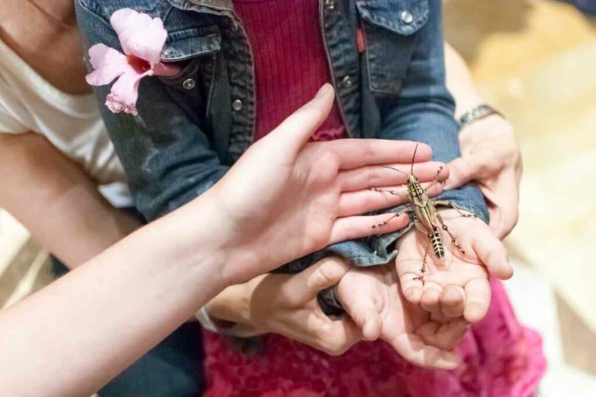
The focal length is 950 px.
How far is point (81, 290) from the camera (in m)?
0.653
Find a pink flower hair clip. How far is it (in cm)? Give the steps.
Position in the image: (132, 58)
Endpoints: (109, 108), (147, 15)
Size in pixels = √((147 − 109)² + (108 − 15)²) = 100 px
Actual size ≈ 7.1 cm
Distance from the camera = focal length × actual size ÷ size in pixels = 950 × 7.1 ÷ 100 = 67.5 cm
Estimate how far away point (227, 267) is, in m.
0.690
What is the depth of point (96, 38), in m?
0.679
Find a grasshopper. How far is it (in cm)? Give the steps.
Position in the image: (425, 214)
Endpoints: (414, 148), (443, 256)
Size in pixels = √((443 − 414)² + (256 − 148)²) = 112 px
Actual size ≈ 8.4 cm
Distance from the camera = focal length × actual size ÷ size in pixels = 950 × 8.4 ÷ 112 = 71.2 cm
